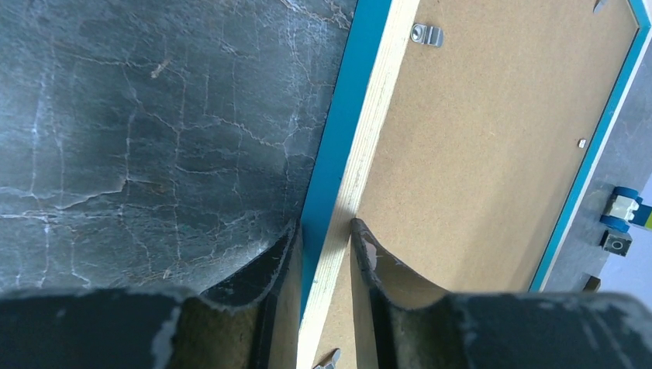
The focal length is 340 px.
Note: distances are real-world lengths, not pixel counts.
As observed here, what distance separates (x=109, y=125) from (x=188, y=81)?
2.7 centimetres

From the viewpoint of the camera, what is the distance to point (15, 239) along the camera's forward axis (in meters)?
0.10

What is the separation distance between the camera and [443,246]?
0.22 m

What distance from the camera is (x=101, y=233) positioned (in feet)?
0.35

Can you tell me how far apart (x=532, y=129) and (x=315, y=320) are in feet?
0.70

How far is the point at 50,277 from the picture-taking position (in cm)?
10.3

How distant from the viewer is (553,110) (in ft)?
0.86

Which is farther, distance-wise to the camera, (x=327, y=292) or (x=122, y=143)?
(x=327, y=292)

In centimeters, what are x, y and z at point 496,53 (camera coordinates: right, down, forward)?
(9.7, -7.4, 18.8)

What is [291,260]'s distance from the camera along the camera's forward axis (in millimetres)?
100

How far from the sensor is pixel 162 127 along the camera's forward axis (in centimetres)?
10.8

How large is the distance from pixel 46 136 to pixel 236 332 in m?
0.09

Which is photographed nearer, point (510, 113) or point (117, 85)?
point (117, 85)

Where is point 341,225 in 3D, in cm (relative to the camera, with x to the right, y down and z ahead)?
(0.7, 1.8, 14.9)

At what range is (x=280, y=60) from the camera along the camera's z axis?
0.409 feet

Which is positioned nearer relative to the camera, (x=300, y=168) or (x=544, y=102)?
(x=300, y=168)

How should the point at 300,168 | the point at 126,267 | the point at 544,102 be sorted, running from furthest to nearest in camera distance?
the point at 544,102
the point at 300,168
the point at 126,267

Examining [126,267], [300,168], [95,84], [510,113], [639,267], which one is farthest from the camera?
[639,267]

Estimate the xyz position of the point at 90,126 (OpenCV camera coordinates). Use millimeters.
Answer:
(-68, -17, 97)

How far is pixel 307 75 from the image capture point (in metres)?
0.13

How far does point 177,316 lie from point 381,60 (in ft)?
0.40

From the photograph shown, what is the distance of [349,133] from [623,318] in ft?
0.37
